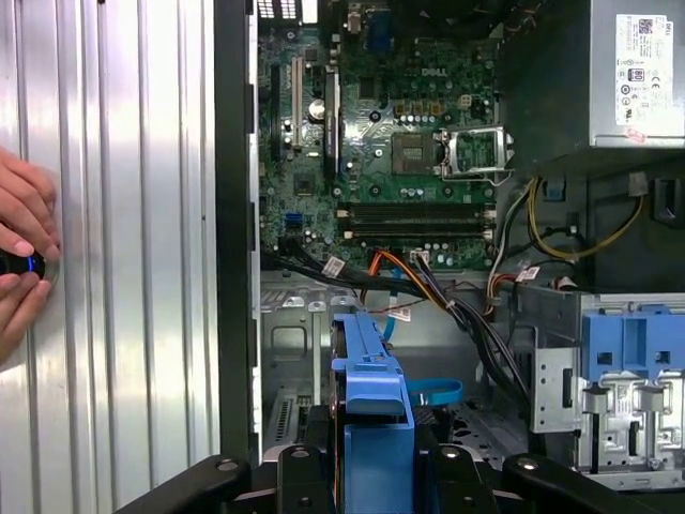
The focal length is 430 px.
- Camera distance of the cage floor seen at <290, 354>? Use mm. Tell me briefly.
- Its depth is about 445mm.
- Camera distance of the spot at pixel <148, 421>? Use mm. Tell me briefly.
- Its depth is about 443mm.
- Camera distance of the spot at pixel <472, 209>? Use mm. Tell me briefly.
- Its depth is about 433mm.
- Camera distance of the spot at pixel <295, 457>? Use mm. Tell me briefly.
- Its depth is about 108mm.
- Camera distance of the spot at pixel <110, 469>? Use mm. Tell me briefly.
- Its depth is about 441mm.
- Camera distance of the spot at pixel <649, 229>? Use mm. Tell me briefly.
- Its depth is about 359mm.
